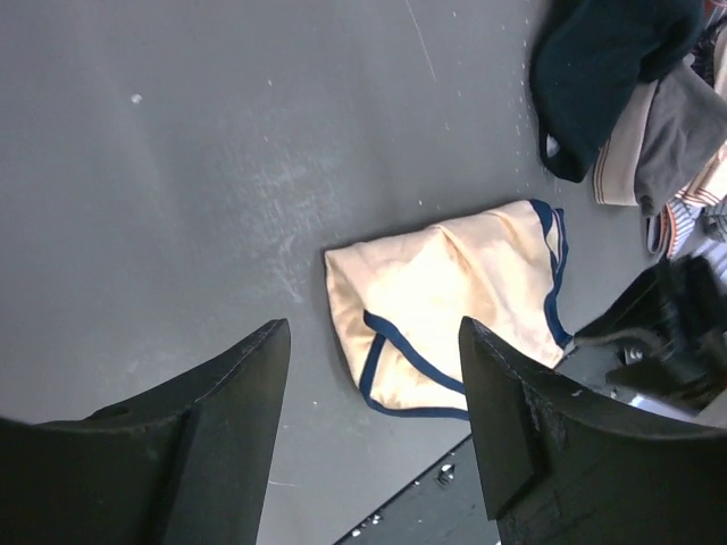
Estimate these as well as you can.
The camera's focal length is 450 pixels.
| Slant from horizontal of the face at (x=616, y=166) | 87° |
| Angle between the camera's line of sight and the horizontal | 55° |
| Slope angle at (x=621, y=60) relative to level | 20° |
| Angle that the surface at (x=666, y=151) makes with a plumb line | 57° |
